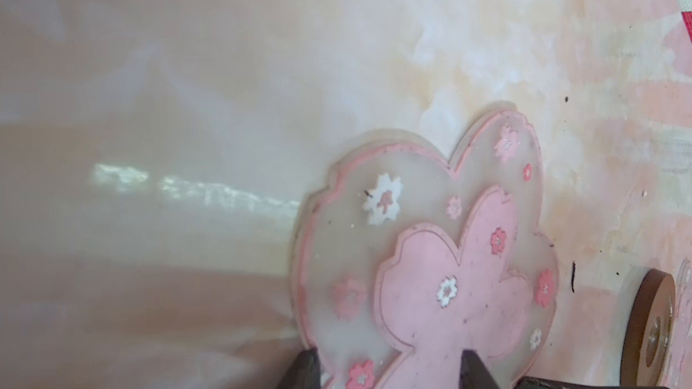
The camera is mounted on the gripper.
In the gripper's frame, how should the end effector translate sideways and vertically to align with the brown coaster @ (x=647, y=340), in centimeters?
right: 21.1 cm, down: 17.7 cm
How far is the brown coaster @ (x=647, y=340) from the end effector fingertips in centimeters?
31.2 cm
